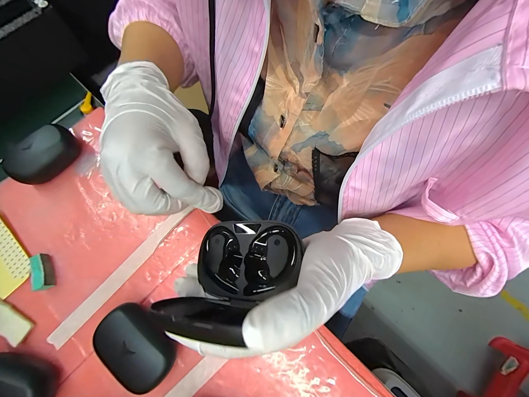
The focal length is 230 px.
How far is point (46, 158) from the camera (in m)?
0.279
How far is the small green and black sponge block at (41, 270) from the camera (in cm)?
26.5
